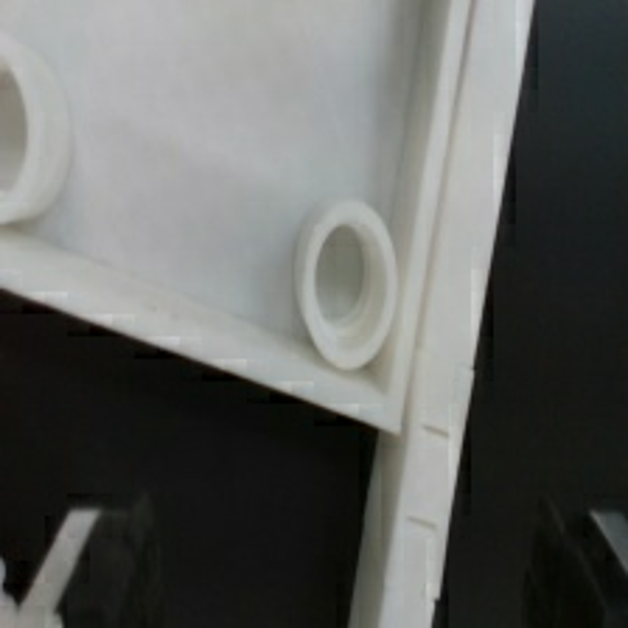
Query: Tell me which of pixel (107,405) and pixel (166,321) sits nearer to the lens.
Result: pixel (166,321)
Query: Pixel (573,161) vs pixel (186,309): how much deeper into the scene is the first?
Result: approx. 1.3 in
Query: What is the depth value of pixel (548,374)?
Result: approx. 7.8 in
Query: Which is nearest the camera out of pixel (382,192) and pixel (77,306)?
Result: pixel (77,306)
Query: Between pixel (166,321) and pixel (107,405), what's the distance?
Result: approx. 1.7 in
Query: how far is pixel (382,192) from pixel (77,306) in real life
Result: approx. 4.3 in
